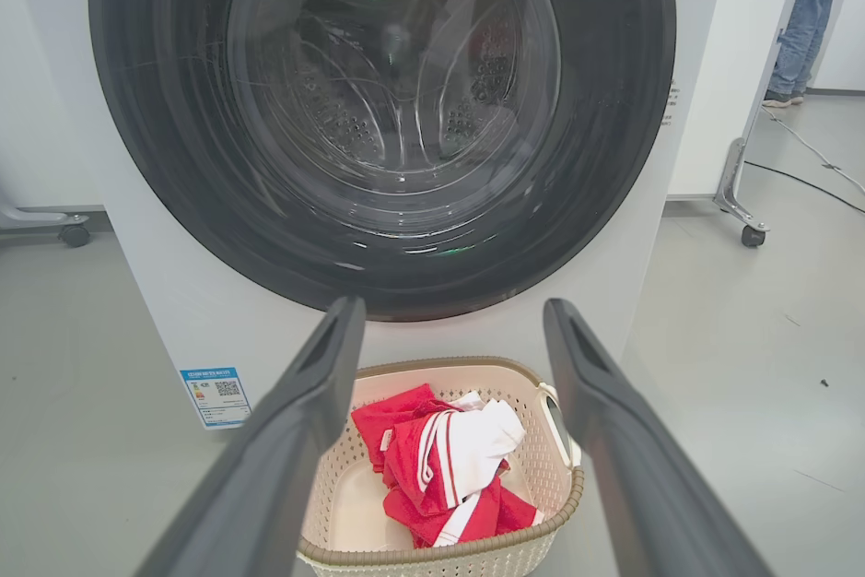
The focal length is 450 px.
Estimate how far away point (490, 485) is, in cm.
49.3
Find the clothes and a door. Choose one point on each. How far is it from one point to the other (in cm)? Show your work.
Clothes: pixel (442, 467), depth ≈ 47.0 cm
Door: pixel (148, 144), depth ≈ 37.3 cm
Gap in the image plane ≈ 39.8 cm
Depth gap = 47.0 - 37.3 = 9.7 cm
Total distance = sqrt(gap in the image plane^2 + depth gap^2) = sqrt(39.8^2 + 9.7^2) = 41.0 cm
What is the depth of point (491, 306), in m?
0.565
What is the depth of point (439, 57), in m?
0.424
